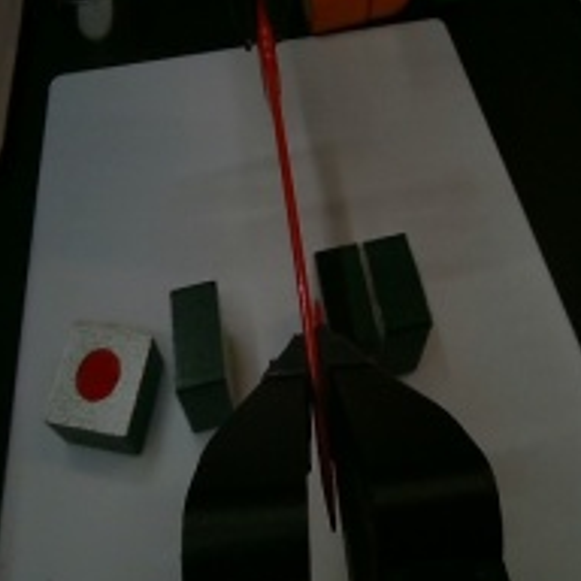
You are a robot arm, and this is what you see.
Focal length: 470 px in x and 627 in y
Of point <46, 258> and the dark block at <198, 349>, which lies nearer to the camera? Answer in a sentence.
For point <46, 258> versus the dark block at <198, 349>, closer to the camera is the dark block at <198, 349>.
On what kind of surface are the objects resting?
The objects are resting on a flat, pale board with rounded corners.
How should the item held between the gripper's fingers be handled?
It should be held firmly and moved slowly, since it is long and thin and could knock over nearby items.
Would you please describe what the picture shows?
In a dimly lit scene, a black gripper holds a long, thin red object above a pale board with several dark green blocks, one of which has a whitish face marked with a red circle.
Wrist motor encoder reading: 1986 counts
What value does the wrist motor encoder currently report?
It reports 1986 counts.
